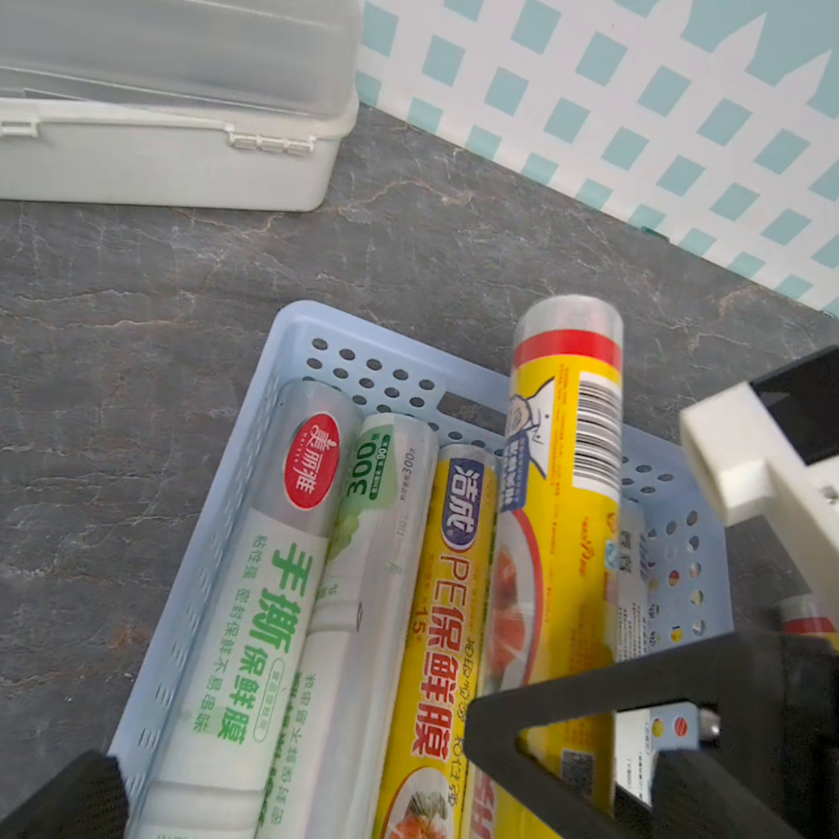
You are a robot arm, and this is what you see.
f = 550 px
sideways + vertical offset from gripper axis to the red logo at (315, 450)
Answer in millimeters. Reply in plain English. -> To center the red logo at (315, 450) on the tool axis, the gripper moves 32 mm to the left and 28 mm down.
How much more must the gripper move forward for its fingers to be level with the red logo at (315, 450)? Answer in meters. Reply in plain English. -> To be level with the red logo at (315, 450), the gripper must still advance 0.194 m.
